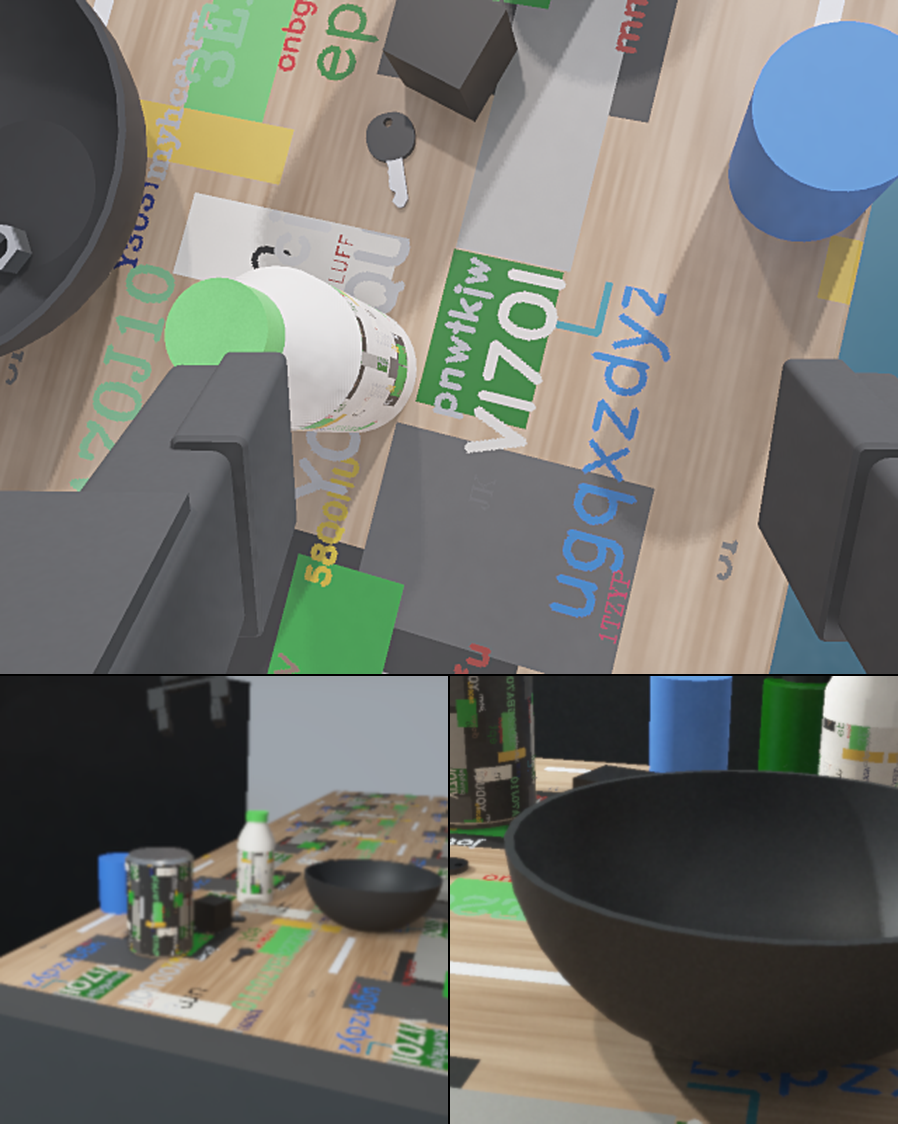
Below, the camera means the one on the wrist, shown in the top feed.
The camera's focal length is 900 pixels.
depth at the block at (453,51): 0.34m
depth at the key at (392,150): 0.38m
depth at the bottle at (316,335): 0.27m
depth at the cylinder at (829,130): 0.28m
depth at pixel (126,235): 0.35m
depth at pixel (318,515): 0.37m
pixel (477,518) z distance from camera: 0.36m
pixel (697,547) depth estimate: 0.34m
